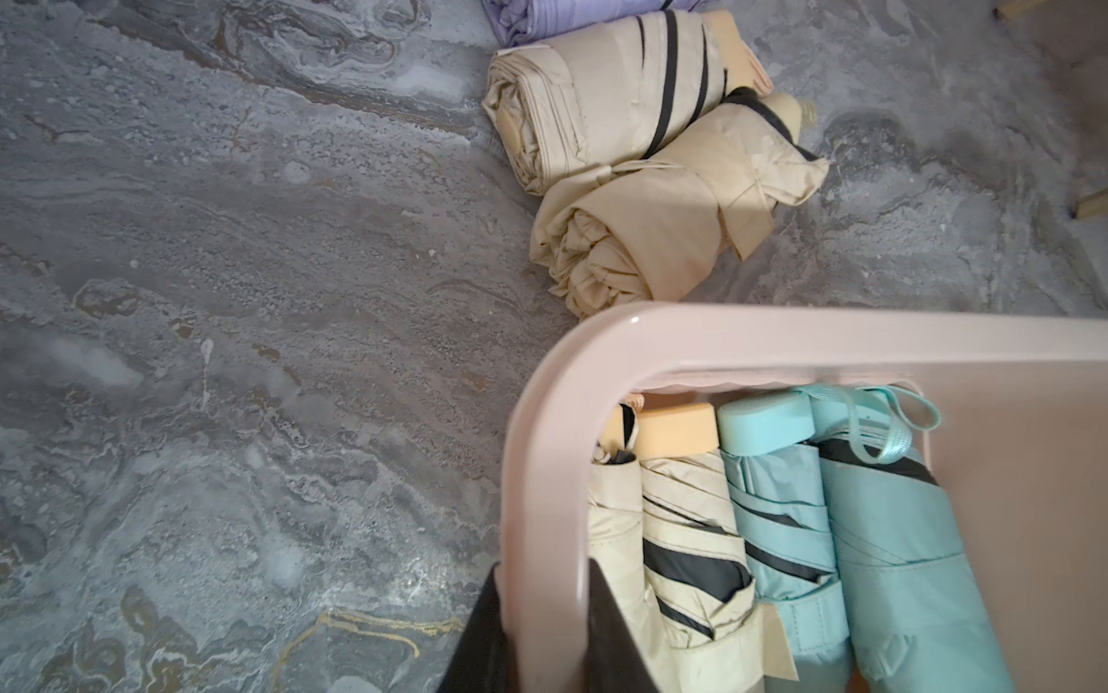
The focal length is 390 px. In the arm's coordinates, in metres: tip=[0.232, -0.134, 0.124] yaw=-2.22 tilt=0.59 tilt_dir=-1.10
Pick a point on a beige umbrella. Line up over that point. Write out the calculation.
Beige umbrella: pixel (594, 94)
Spot straight below the gripper: (484, 471)
Gap right in the image ~ 0.044 m
Gap up in the image ~ 0.168 m
Image right, in the arm's axes = (cos(yaw), sin(yaw)) = (cos(-2.22), sin(-2.22)) = (-0.605, -0.797)
Image up, in the arm's axes = (-sin(yaw), cos(yaw)) = (0.797, -0.605)
Move = gap right * image right + gap up * image up = 0.044 * (-0.605, -0.797) + 0.168 * (0.797, -0.605) = (0.107, -0.137) m
Target = tip + move = (0.232, -0.134) + (0.107, -0.137) = (0.339, -0.271) m
Distance to move = sqrt(0.107**2 + (-0.137)**2) = 0.174 m
Lined up already (within 0.02 m)? 0.174 >= 0.02, so no
